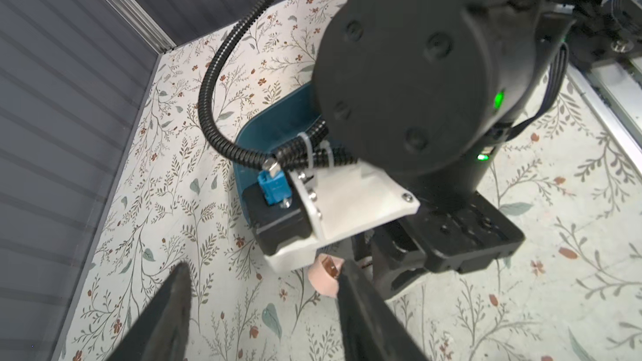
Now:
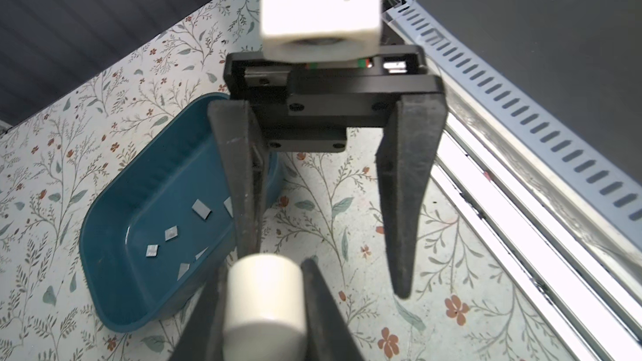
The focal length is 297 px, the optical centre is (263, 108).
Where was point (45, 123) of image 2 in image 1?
[205, 48]
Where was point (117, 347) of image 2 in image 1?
[244, 246]
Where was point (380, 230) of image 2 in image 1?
[566, 253]
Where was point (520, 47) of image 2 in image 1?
out of view
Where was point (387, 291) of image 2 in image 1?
[560, 320]
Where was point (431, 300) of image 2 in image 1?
[630, 358]
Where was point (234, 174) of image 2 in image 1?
moved
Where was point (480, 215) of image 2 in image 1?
out of view
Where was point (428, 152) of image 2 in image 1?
moved
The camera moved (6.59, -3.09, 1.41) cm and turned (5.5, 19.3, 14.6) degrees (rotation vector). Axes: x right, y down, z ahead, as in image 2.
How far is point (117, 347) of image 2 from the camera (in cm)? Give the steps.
Match in image 1: (244, 246)
Lens distortion: small, but non-square pixels can throw off triangulation
Estimated depth ≈ 34.0 cm
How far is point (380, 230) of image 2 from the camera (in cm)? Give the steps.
Match in image 1: (566, 253)
Lens distortion: small, but non-square pixels can throw off triangulation
Estimated depth ≈ 30.2 cm
